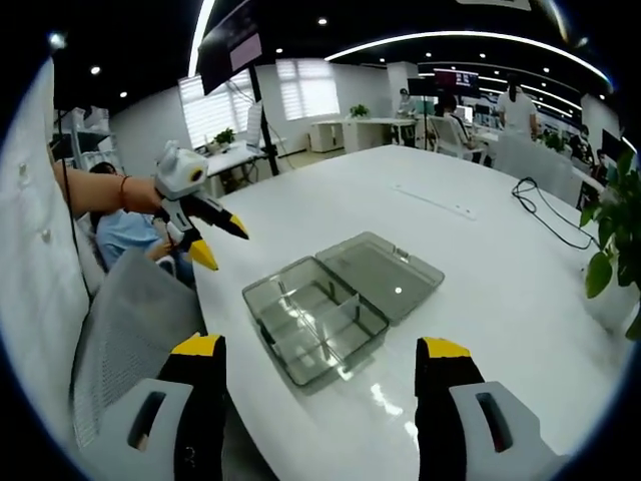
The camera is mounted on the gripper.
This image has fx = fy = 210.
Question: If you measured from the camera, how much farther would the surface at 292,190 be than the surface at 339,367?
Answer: It's 505 millimeters farther away.

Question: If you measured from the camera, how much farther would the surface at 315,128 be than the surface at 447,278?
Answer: It's 4097 millimeters farther away.

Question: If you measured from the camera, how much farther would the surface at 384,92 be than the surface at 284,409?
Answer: It's 5101 millimeters farther away.

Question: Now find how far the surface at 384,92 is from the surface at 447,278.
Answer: About 7244 millimeters.

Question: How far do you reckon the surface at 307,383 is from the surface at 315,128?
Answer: Close to 5084 millimeters.

